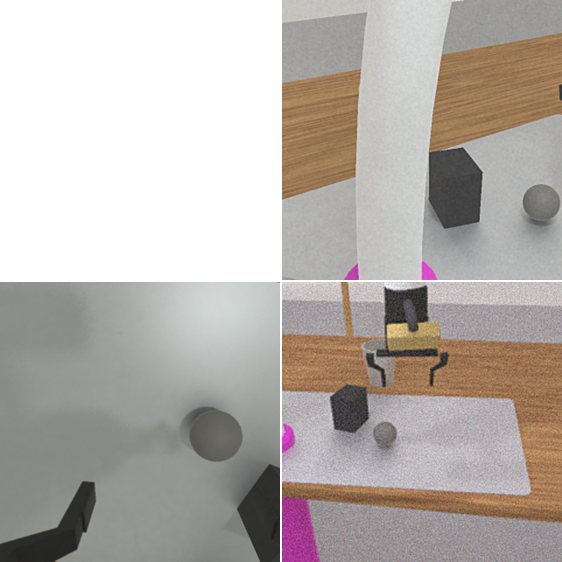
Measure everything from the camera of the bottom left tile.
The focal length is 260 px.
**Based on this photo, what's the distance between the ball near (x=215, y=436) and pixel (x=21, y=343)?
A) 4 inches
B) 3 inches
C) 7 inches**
C

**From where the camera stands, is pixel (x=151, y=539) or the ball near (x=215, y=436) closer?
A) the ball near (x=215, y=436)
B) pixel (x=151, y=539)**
A

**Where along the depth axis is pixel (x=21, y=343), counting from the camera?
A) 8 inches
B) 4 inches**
A

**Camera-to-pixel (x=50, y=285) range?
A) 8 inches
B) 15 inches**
A

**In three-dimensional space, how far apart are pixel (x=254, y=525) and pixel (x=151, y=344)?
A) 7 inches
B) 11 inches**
A

